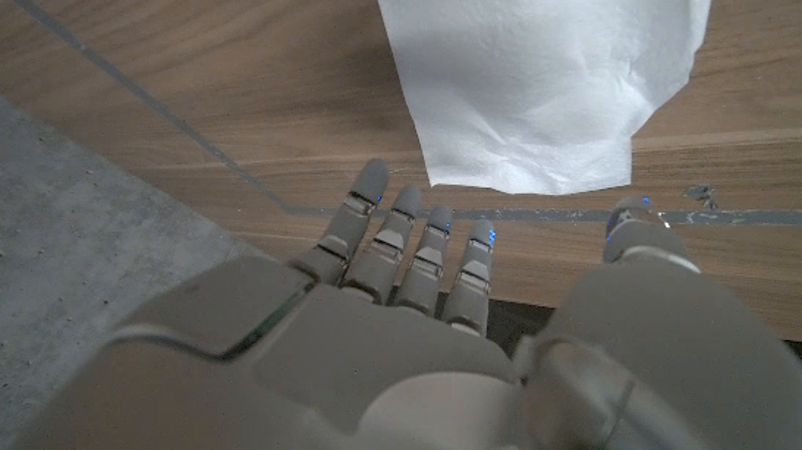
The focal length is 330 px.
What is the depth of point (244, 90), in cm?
23.4
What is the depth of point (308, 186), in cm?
34.2
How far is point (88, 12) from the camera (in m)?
0.207
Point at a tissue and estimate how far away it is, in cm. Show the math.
Position in the image: (541, 65)
Edge pixels: (399, 75), (688, 75)
Size in the image = 688 - 399 = 289 px
Actual size ≈ 14.3 cm
Distance from the camera = focal length * actual size / size in the image = 330 * 14.3 / 289 = 16.3 cm
